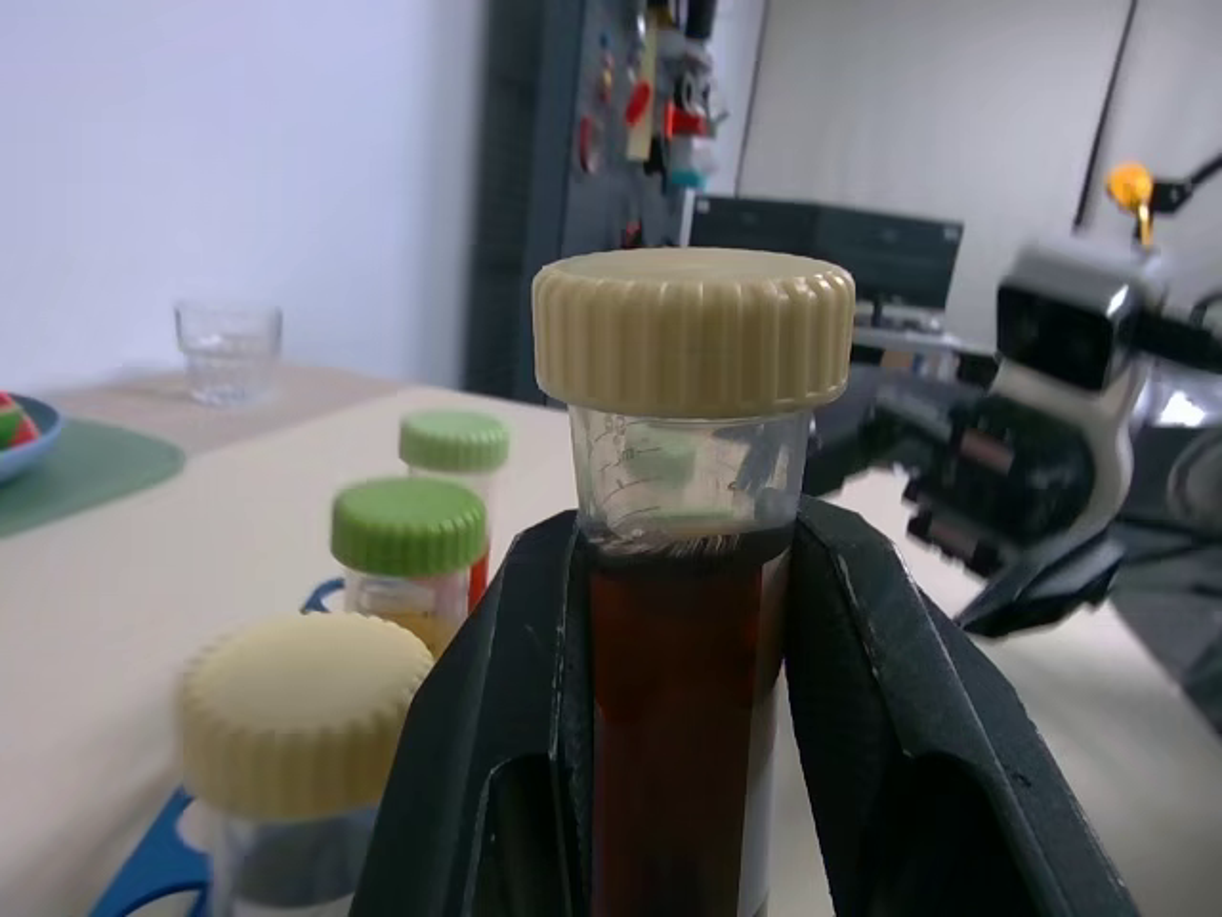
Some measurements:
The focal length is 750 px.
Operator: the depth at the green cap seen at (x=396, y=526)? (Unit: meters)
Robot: 0.171
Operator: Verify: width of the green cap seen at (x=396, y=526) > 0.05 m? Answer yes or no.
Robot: No
